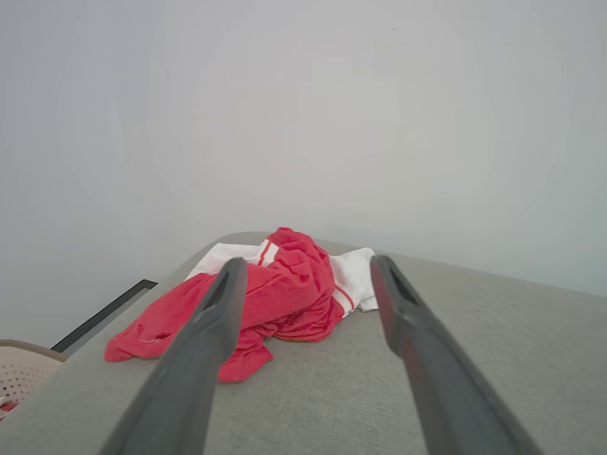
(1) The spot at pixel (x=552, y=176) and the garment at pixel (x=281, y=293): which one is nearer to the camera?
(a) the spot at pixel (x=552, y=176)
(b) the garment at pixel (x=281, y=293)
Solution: (b)
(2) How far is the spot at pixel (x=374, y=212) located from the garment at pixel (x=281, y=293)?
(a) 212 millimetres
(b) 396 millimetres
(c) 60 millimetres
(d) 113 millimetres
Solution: (b)
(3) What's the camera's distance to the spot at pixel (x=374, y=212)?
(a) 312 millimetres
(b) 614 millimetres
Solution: (b)
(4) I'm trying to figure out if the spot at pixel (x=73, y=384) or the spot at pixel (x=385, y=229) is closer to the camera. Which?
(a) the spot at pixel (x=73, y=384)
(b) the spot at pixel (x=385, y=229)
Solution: (a)
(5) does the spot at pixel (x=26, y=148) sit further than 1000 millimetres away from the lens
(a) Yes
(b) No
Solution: (b)
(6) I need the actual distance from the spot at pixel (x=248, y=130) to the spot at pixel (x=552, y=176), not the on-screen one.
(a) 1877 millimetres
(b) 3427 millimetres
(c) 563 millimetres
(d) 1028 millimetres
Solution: (c)
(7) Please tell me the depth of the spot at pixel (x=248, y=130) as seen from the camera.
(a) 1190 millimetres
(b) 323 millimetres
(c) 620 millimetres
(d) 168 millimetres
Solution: (c)
